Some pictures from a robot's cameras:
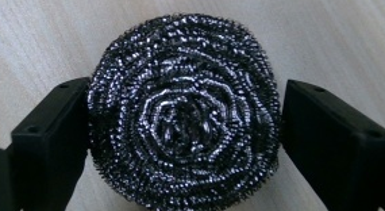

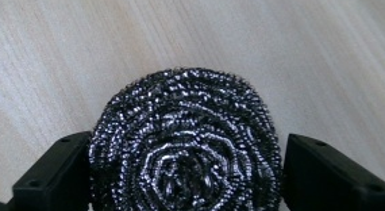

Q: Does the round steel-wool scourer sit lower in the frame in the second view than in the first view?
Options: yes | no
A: yes
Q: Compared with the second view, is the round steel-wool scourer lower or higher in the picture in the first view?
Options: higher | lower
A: higher
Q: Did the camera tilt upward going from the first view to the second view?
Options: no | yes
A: yes
